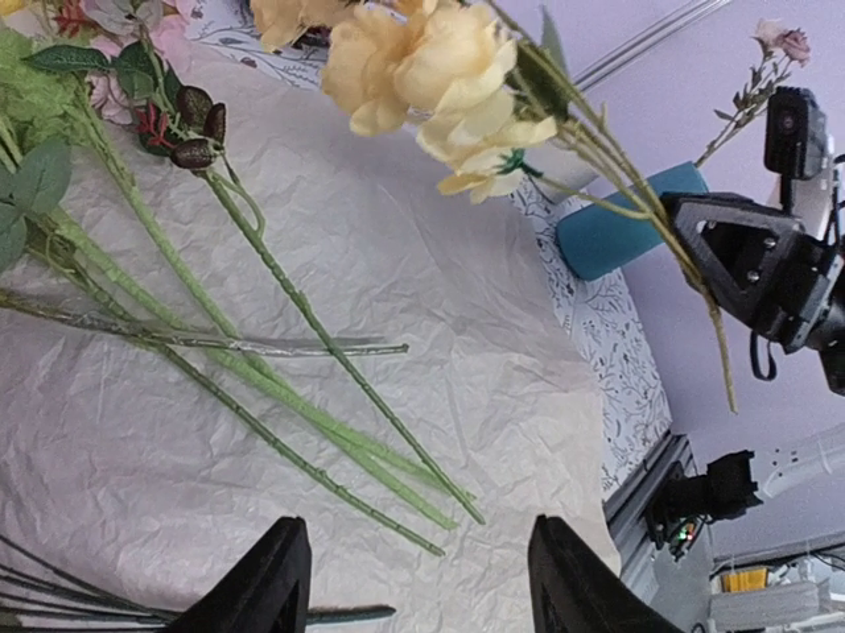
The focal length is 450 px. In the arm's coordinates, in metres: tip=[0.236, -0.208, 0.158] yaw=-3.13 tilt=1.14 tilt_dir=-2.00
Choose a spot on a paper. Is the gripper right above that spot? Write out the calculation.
Paper: pixel (139, 487)
Going straight down, the gripper lands at: (216, 527)
Error right in the picture ≈ -0.041 m
Error up in the picture ≈ 0.012 m
Picture right, in the arm's axes = (cos(yaw), sin(yaw)) = (cos(-3.13), sin(-3.13)) = (-1.000, -0.012)
Picture up, in the arm's axes = (-sin(yaw), cos(yaw)) = (0.012, -1.000)
Move = error right · picture right + error up · picture up = -0.041 · (-1.000, -0.012) + 0.012 · (0.012, -1.000) = (0.041, -0.012) m
New position = tip + move = (0.236, -0.208) + (0.041, -0.012) = (0.277, -0.220) m
Distance to move = √(0.041² + (-0.012)²) = 0.043 m
Lined up (within 0.02 m)? 0.043 ≥ 0.02, so no
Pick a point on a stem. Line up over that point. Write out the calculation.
Stem: pixel (209, 177)
Going straight down, the gripper lands at: (216, 527)
Error right in the picture ≈ -0.050 m
Error up in the picture ≈ 0.186 m
Picture right, in the arm's axes = (cos(yaw), sin(yaw)) = (cos(-3.13), sin(-3.13)) = (-1.000, -0.012)
Picture up, in the arm's axes = (-sin(yaw), cos(yaw)) = (0.012, -1.000)
Move = error right · picture right + error up · picture up = -0.050 · (-1.000, -0.012) + 0.186 · (0.012, -1.000) = (0.052, -0.185) m
New position = tip + move = (0.236, -0.208) + (0.052, -0.185) = (0.288, -0.393) m
Distance to move = √(0.052² + (-0.185)²) = 0.192 m
Lined up already (within 0.02 m)? 0.192 ≥ 0.02, so no
